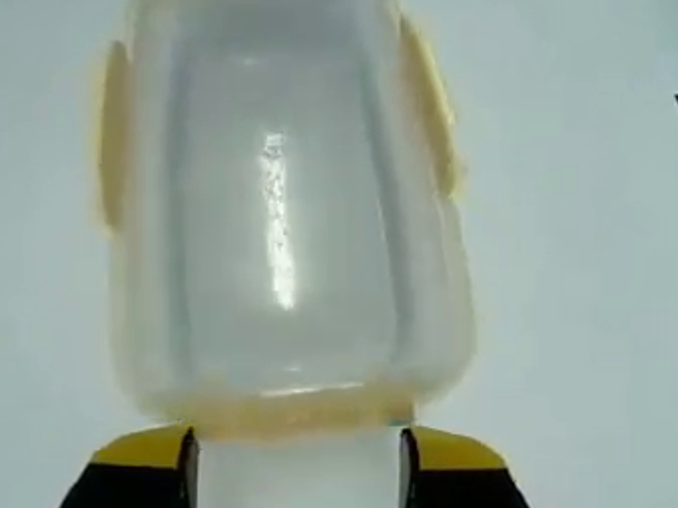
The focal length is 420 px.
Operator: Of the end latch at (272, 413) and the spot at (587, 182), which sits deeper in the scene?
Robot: The spot at (587, 182) is the farther one.
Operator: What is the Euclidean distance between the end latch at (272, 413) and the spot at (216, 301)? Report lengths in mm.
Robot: Roughly 57 mm in a straight line.
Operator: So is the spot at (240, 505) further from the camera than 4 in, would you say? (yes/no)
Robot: yes
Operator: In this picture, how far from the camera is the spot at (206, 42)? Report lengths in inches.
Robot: Depth: 8.3 in.
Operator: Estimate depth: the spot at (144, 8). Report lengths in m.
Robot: Depth: 0.212 m.
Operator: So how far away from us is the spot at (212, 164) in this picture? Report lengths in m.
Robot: 0.198 m, roughly.
